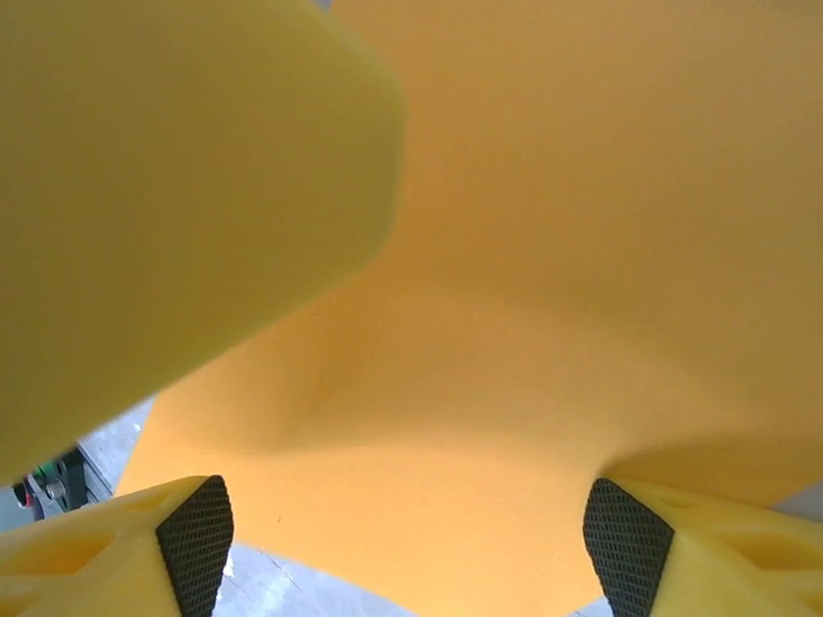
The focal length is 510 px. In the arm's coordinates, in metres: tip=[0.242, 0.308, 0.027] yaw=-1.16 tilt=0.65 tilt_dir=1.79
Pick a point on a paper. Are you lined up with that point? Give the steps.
Paper: at (515, 321)
Spot straight below the gripper: (467, 450)
Offset right in the image ≈ 0.010 m
Offset up in the image ≈ 0.032 m
Image right, in the arm's axes = (cos(yaw), sin(yaw)) = (cos(-1.16), sin(-1.16)) = (0.399, -0.917)
Image up, in the arm's axes = (-sin(yaw), cos(yaw)) = (0.917, 0.399)
Move = offset right * image right + offset up * image up = 0.010 * (0.399, -0.917) + 0.032 * (0.917, 0.399) = (0.033, 0.004) m
Goal = tip + move = (0.242, 0.308) + (0.033, 0.004) = (0.275, 0.312) m
Length of the move = sqrt(0.033^2 + 0.004^2) = 0.033 m
Lined up (within 0.02 m)? 0.033 >= 0.02, so no
